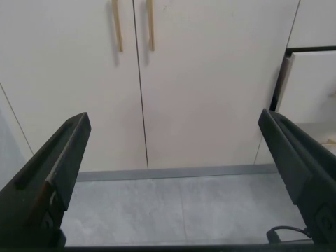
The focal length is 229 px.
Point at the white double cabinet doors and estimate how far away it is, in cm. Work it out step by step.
Pixel: (201, 83)
Edges: (1, 85), (273, 85)
Size in the image = 273 - 1 = 272 px
Actual size: about 77.6 cm
Distance = focal length * actual size / size in the image = 229 * 77.6 / 272 = 65.3 cm
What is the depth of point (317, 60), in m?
0.634
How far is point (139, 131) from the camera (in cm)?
74.8
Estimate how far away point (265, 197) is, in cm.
88.1
